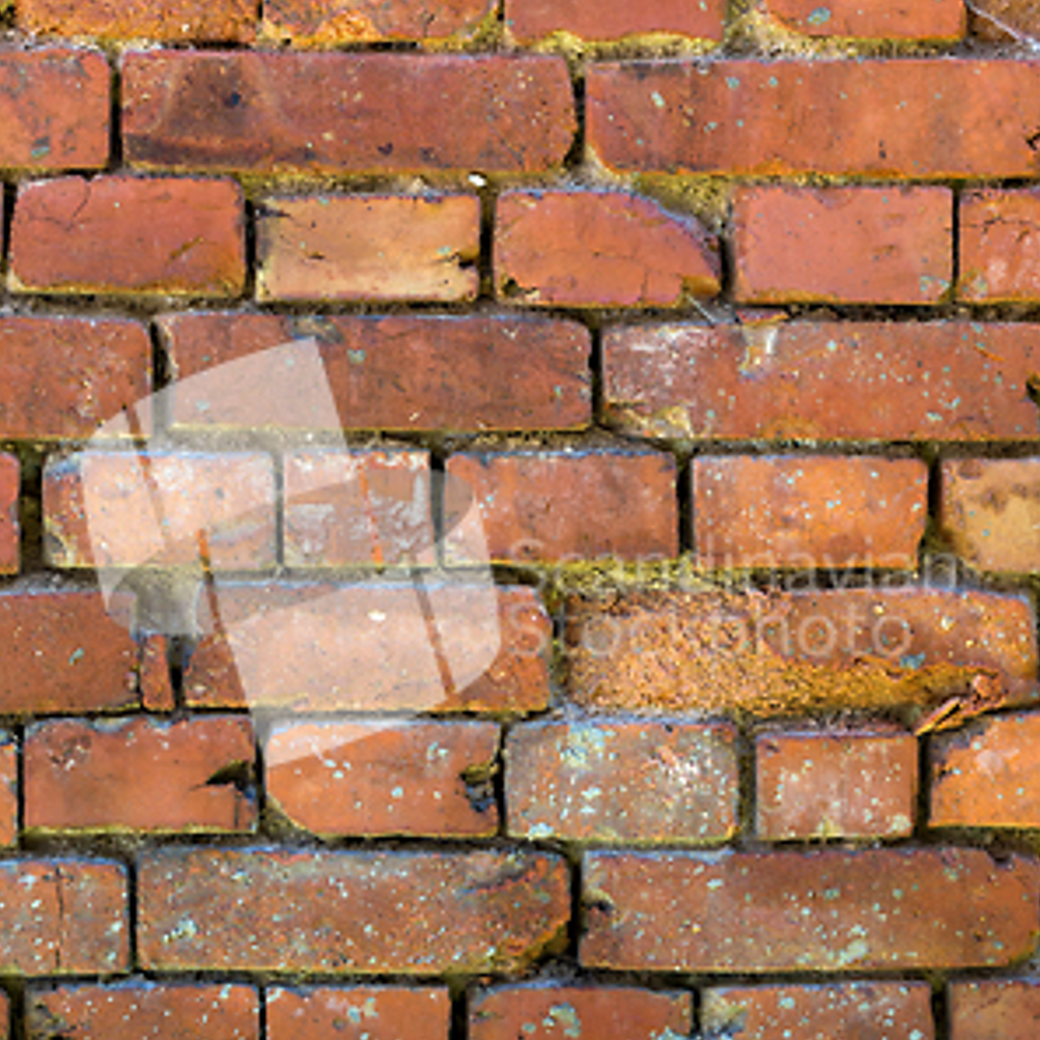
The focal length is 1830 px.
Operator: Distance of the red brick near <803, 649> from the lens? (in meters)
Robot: About 0.886 m.
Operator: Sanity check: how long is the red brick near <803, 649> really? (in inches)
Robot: About 8.9 in.
